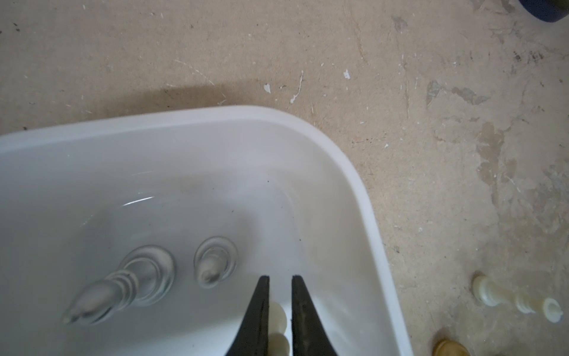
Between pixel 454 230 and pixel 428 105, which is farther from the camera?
pixel 428 105

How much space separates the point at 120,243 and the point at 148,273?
0.033m

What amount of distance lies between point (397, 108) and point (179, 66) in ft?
0.595

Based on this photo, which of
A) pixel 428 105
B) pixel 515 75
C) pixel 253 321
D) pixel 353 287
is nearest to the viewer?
pixel 253 321

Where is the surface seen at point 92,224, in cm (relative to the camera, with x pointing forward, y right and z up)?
(11.6, -11.1, -2.7)

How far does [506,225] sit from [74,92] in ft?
1.135

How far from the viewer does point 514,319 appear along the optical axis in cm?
15.4

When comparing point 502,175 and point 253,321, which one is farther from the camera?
point 502,175

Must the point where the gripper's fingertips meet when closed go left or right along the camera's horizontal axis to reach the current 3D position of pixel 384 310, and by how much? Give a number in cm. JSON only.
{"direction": "right", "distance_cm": 3.8}

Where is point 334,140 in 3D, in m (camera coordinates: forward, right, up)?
(0.158, 0.042, 0.026)

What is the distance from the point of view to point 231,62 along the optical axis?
15.7cm

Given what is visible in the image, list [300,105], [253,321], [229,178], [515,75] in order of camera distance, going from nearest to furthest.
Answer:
[253,321], [229,178], [300,105], [515,75]

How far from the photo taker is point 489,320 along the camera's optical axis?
0.494ft

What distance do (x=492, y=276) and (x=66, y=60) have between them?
350mm

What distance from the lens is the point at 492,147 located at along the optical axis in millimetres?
184

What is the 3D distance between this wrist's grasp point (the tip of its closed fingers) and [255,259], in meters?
0.037

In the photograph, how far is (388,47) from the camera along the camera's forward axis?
0.615ft

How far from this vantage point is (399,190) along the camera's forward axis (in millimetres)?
159

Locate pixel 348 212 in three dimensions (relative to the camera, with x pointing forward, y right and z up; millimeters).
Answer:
(86, 29, -15)

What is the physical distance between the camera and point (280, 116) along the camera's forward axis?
0.269 feet

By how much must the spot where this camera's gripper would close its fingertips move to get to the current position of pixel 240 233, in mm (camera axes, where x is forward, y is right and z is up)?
(35, -27, 15)

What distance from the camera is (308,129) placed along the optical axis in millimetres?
83

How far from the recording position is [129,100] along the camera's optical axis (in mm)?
138

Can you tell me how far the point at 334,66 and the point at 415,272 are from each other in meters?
0.166

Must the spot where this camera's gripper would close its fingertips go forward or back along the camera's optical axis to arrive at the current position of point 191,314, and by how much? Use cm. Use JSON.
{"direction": "forward", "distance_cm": 2.1}

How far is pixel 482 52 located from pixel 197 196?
1.002 feet

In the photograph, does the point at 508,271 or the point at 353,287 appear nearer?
the point at 353,287
